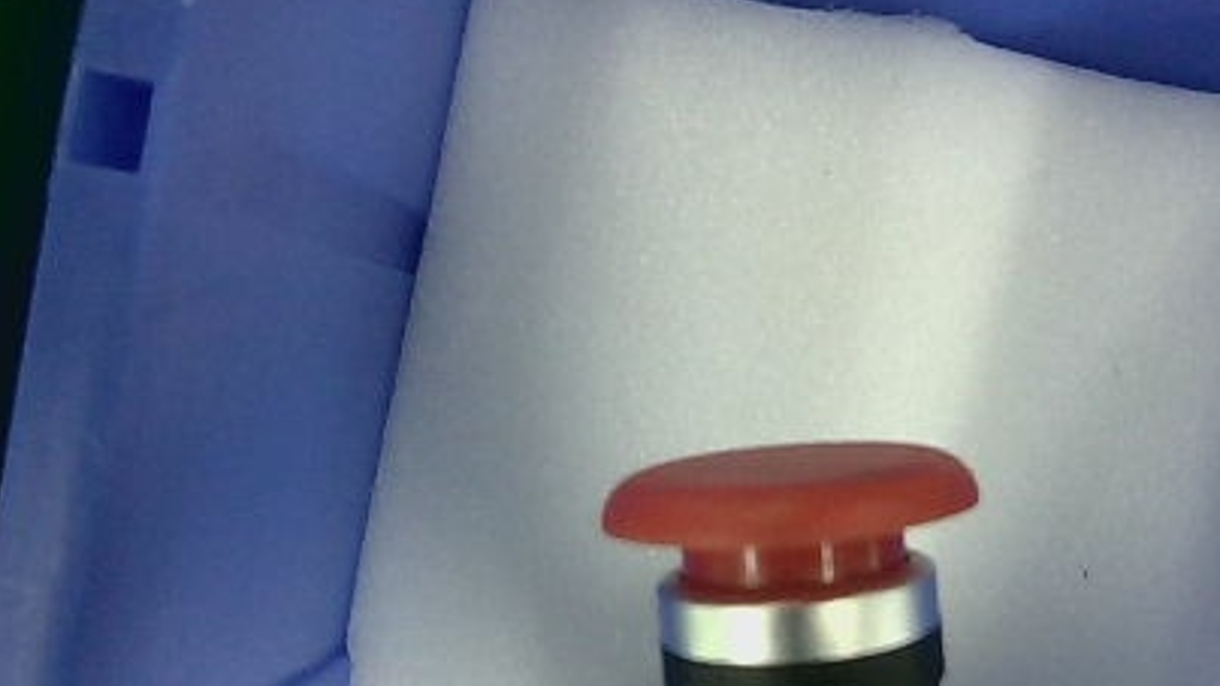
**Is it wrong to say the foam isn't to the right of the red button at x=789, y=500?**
yes

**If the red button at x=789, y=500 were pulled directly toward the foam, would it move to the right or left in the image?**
right

